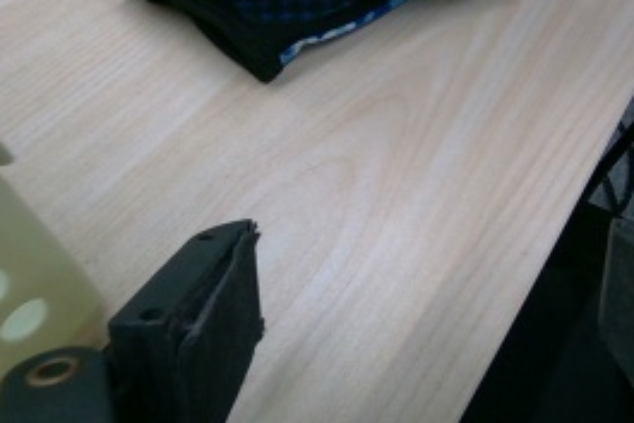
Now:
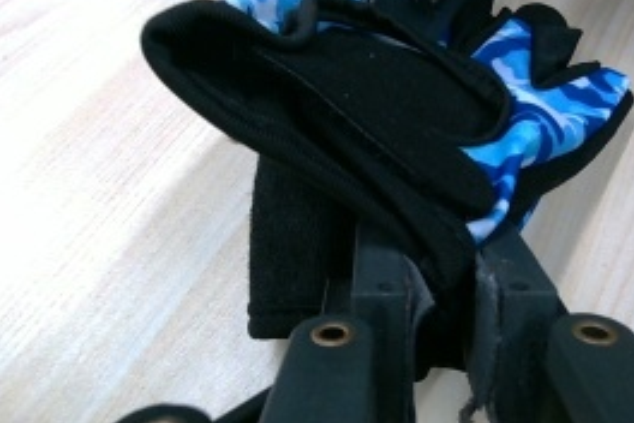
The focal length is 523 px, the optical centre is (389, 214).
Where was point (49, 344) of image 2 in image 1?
[94, 109]
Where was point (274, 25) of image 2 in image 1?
out of view
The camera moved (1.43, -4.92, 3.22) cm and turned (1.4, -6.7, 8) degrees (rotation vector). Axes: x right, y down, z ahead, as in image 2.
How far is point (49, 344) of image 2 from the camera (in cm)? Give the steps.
In image 1: (94, 109)
Lens distortion: small
Without the rotation = (94, 109) rotated by (-1.4, 6.7, -8) degrees = (161, 163)
Parallax in y = 163 − 344 = -181 px
Pixels from centre = 163 − 214 = -51 px
Depth = (focal length × move down − pixels from centre × move ahead) ÷ parallax = (523 × (-4.92) − (-51) × 3.22) ÷ (-181) = (-2573.16 − (-164.22)) ÷ (-181) = -2408.94 ÷ (-181) = 13.3 cm
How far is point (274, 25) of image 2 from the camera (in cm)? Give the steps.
In image 1: out of view, so can't triangulate
Estimated depth ≈ 9.5 cm
